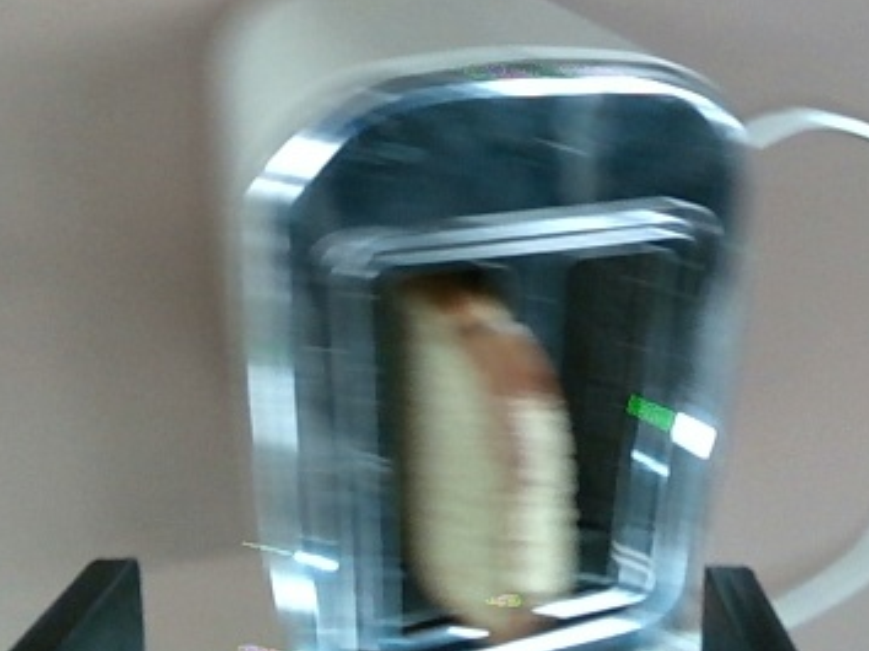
- What's the along-axis gap between the gripper tips and the bread? (in inches)
- 4.1 inches
- Which side of the fingers is the bread on, and how far over? (in inches)
- 0.3 inches right
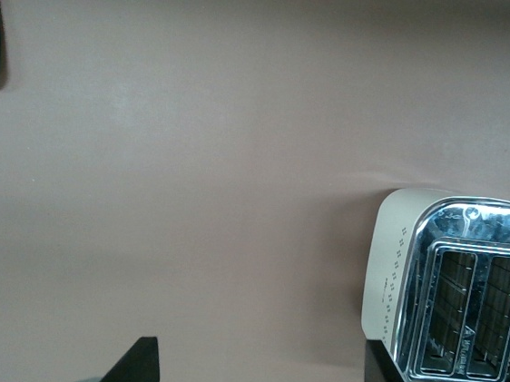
- What's the along-axis gap between the gripper tips and the toaster at (458, 295)? (in inches)
- 8.2 inches
- Which side of the fingers is the toaster at (458, 295) on, and how far over? (in inches)
- 7.8 inches right
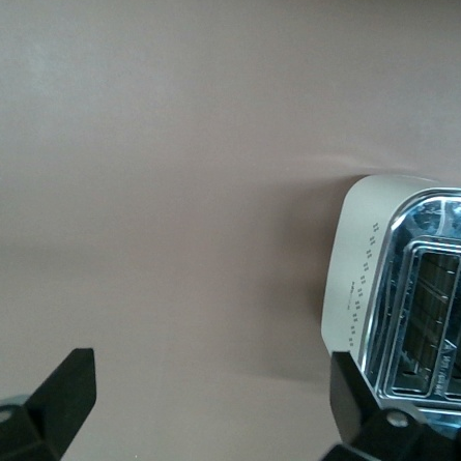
- What's the along-axis gap between the gripper tips and the toaster at (437, 296)? (in inches)
- 7.9 inches
- Which side of the fingers is the toaster at (437, 296) on, and how far over? (in inches)
- 7.6 inches right
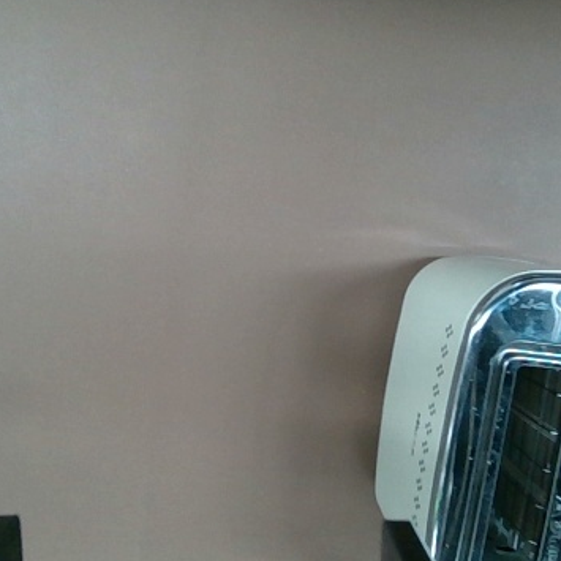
- What's the along-axis gap between the gripper tips and the toaster at (542, 433)? (in inches)
- 8.3 inches
- Which side of the fingers is the toaster at (542, 433) on, and how far over? (in inches)
- 7.8 inches right
